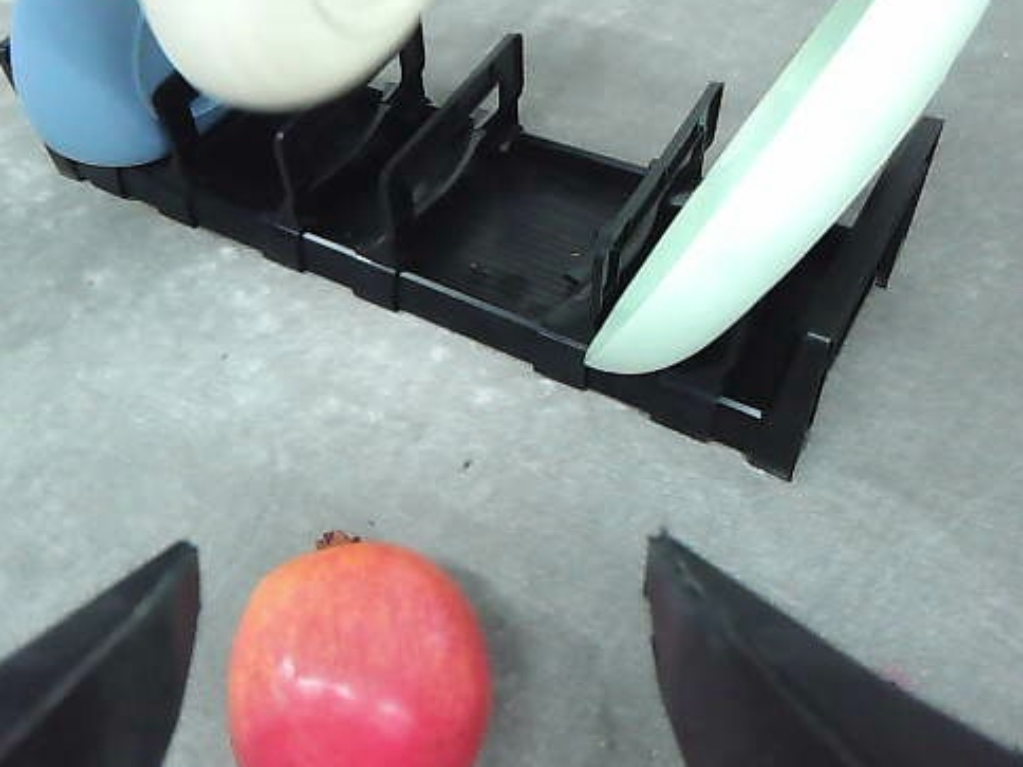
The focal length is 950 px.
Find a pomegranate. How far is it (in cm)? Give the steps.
Pixel: (360, 681)
Opposite edges: (229, 684), (491, 684)
Span in pixels = 491 - 229 = 262 px
Real span ≈ 7.4 cm
Depth = focal length * real span / span in pixels = 950 * 7.4 / 262 = 26.8 cm
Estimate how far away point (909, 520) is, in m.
0.332
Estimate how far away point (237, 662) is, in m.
0.272
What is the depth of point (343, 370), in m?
0.407
